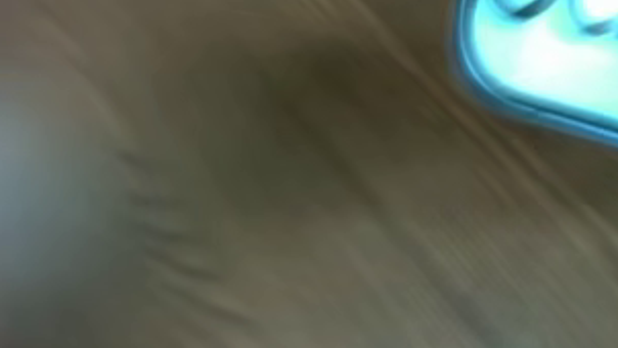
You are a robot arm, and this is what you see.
**By how much does the camera's distance to the point at [224, 72] exceed its distance to the point at [408, 134]? A rough figure will do. Tell me briefly.**
by 7 centimetres

**By how much does the camera's distance to the point at [232, 41] exceed its distance to the point at [320, 240]? A rough figure will do. Tell me briefly.**
by 9 centimetres

**By how much does the camera's distance to the point at [422, 21] exceed its distance to the point at [490, 301]? A rough figure will do. Tell me briefly.**
by 8 centimetres

**Distance from camera to the point at [232, 240]: does it exceed 20 centimetres? True or false?**
true

**What is the true 3D distance from the point at [320, 240] to the point at [224, 72]? A rough figure will do. Tell me briefly.**
About 14 centimetres, straight-line.

